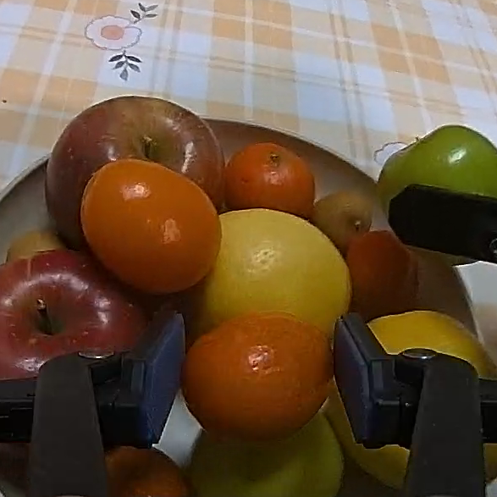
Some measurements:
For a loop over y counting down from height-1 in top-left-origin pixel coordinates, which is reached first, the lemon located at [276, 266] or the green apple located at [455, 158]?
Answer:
The lemon
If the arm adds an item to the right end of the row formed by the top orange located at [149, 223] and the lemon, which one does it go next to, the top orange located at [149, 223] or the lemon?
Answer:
The lemon
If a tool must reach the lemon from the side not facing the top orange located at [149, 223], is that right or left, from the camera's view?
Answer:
Right
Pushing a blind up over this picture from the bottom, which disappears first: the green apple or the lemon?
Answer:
The lemon
